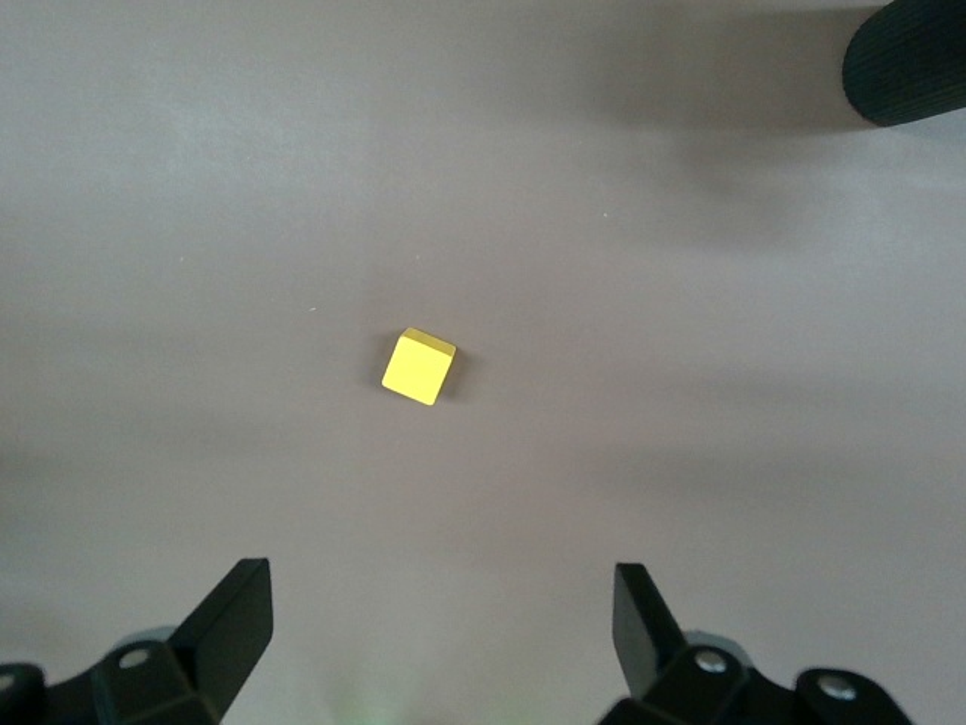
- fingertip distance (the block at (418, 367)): 35.9 cm
